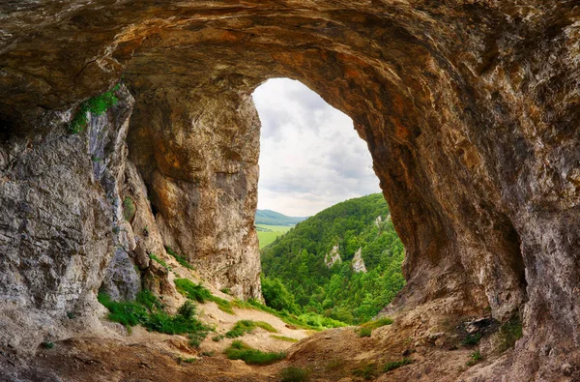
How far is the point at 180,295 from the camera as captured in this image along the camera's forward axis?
18.6 meters

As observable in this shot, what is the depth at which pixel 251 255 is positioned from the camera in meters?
30.0

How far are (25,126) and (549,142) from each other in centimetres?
1100

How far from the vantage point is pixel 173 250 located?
81.2 feet

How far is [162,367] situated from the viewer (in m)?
10.1

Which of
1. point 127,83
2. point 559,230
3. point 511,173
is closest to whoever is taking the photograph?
point 559,230

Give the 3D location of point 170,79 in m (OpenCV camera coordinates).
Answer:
(-6.20, -5.78, 19.31)

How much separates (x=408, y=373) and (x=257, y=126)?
71.7ft

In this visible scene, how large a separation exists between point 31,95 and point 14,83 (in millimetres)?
557

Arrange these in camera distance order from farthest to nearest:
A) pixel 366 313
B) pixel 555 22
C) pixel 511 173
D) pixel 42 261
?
1. pixel 366 313
2. pixel 42 261
3. pixel 511 173
4. pixel 555 22

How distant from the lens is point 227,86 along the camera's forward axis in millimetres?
20641

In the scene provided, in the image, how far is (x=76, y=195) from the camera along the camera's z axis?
10875mm

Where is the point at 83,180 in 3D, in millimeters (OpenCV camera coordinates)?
(-6216, -320, 11195)

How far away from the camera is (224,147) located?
2591 centimetres

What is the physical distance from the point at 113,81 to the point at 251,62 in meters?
7.01

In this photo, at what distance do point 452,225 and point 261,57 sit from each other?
30.8ft

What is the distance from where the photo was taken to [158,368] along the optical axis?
32.2ft

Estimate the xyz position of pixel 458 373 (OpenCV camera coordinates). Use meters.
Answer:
(3.90, 4.23, 8.60)

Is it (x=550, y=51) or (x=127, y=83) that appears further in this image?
(x=127, y=83)

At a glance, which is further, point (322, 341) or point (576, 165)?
point (322, 341)

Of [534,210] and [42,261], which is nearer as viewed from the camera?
[534,210]

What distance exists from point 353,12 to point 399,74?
291 cm

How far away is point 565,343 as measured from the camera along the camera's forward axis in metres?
6.00
